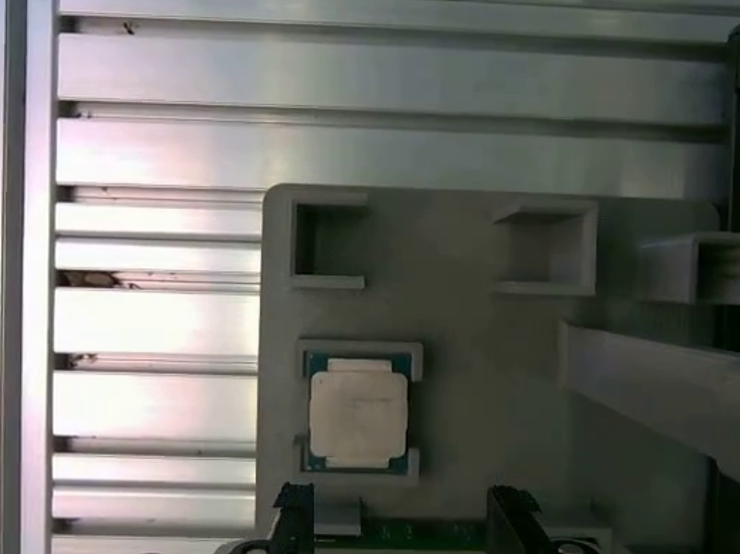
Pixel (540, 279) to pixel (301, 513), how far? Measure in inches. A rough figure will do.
7 inches.
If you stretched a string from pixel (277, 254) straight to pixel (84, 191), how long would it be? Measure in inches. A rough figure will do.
4 inches.
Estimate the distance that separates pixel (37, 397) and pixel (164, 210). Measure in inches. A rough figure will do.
4 inches.
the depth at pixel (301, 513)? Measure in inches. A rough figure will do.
5 inches.
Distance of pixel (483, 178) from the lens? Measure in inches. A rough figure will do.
11 inches.
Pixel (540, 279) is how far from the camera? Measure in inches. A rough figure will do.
10 inches.
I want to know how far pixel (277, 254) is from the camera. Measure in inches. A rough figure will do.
10 inches.
